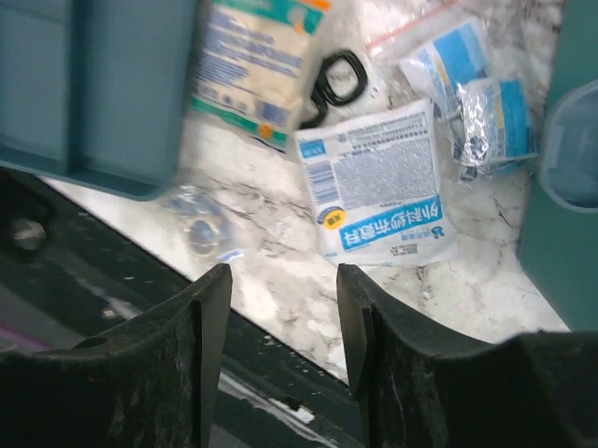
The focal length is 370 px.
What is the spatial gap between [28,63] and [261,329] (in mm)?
268

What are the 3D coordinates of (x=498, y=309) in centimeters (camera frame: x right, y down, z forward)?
(14.9, 6.3, 27.4)

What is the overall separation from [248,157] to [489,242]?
0.604ft

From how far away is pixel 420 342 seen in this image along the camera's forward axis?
0.071 m

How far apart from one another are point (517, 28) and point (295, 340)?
0.273 meters

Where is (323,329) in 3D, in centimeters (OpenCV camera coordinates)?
(1.9, 8.7, 30.8)

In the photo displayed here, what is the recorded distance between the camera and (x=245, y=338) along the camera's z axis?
325mm

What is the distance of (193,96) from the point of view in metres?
0.249

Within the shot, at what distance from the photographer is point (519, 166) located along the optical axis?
235 millimetres

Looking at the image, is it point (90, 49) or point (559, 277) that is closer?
point (559, 277)

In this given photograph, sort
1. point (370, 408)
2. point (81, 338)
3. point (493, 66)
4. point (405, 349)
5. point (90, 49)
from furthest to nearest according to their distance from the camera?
point (81, 338) > point (90, 49) > point (493, 66) > point (370, 408) > point (405, 349)

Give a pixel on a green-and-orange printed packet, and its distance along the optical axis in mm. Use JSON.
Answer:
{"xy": [252, 65], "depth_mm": 224}

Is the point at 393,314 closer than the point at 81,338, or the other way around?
the point at 393,314

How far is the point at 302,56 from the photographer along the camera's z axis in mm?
213

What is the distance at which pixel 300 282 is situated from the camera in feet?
0.978

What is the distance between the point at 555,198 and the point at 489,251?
12.8 centimetres

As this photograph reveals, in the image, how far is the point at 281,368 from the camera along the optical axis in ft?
1.076

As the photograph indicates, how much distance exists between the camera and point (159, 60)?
253mm
